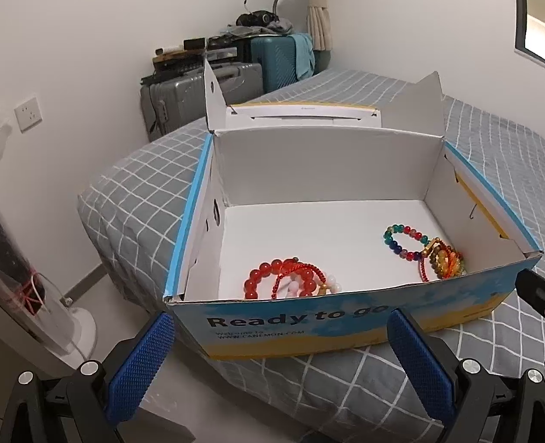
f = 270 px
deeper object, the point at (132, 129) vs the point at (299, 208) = The point at (132, 129)
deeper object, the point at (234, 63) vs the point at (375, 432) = The point at (234, 63)
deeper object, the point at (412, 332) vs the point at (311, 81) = The point at (311, 81)
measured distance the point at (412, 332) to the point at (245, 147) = 29 cm
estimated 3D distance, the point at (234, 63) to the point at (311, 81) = 36 cm
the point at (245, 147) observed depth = 33 cm
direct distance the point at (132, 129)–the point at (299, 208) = 85 cm
